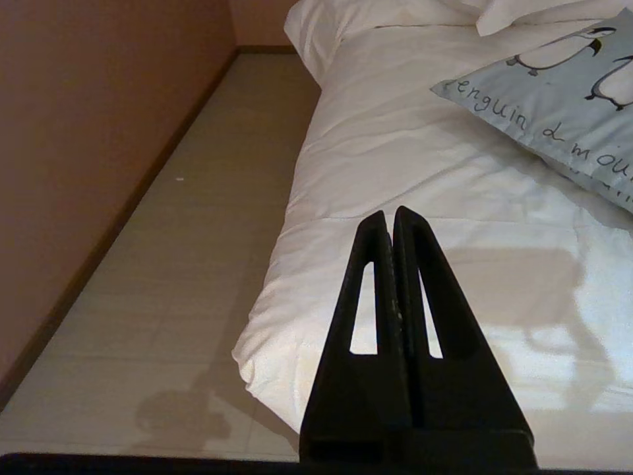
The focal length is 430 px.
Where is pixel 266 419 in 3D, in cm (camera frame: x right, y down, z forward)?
(-11.2, 41.0, 96.6)

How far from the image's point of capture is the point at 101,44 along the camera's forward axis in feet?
4.338

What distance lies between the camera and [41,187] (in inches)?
44.22

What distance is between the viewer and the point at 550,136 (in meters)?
0.494

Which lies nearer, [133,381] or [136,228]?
[133,381]

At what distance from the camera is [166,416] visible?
39.20 inches

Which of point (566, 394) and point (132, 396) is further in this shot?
point (132, 396)

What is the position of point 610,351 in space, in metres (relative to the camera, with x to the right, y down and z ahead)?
(0.279, 0.109, 0.379)

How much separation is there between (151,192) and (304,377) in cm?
127.9

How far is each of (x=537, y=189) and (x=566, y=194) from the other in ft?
0.116

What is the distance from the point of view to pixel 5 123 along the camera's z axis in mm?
1019

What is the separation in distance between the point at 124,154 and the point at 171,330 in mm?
645

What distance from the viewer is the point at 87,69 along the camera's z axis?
127.1cm

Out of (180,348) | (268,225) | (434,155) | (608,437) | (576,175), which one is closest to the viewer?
(608,437)

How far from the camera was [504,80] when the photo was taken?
54.7cm

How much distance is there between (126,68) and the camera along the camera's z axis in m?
1.446

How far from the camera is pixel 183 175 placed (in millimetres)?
1627

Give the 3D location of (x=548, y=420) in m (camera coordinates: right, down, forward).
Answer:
(0.216, 0.171, 0.377)

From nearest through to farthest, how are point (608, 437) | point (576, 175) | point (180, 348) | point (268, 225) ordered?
point (608, 437) → point (576, 175) → point (180, 348) → point (268, 225)

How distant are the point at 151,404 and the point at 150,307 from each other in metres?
0.286

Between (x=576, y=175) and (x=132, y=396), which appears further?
(x=132, y=396)

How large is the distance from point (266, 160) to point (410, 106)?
1010mm

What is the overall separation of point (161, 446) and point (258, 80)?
5.613ft
